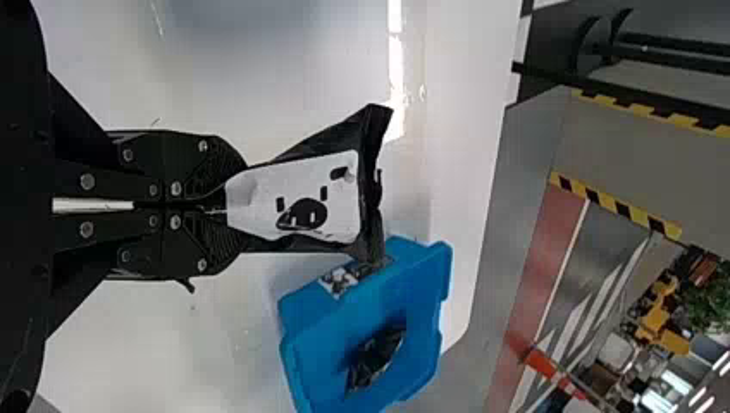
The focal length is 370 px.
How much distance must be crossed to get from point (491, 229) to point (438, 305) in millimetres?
2091

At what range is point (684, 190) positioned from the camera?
196.2 centimetres

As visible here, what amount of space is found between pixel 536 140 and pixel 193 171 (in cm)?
242.0

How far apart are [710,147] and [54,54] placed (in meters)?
2.464

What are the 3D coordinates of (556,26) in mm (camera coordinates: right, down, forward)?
(959, -896, 1848)

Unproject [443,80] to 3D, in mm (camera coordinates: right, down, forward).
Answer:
(89, -143, 424)

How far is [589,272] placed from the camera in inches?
178.99

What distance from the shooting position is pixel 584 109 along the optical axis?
222.6 centimetres

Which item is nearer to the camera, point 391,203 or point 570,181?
point 391,203

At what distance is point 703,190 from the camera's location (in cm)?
189.4

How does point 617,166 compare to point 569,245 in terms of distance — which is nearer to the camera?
point 617,166

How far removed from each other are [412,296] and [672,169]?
2138 mm

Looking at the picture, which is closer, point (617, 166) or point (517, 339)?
point (617, 166)

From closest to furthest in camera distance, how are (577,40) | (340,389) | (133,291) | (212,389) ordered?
(133,291), (212,389), (340,389), (577,40)

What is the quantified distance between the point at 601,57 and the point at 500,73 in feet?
7.355

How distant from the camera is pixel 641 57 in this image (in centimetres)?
187.6

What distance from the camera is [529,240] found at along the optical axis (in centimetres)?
295.3

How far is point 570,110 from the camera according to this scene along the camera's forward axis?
2297 millimetres

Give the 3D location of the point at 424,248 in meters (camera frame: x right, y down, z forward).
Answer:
(0.071, 0.053, 0.450)

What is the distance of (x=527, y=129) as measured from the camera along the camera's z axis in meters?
2.156

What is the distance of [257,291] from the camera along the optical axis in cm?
40.5

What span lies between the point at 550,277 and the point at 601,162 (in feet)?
5.939

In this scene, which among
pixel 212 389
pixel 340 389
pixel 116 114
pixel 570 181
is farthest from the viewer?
pixel 570 181
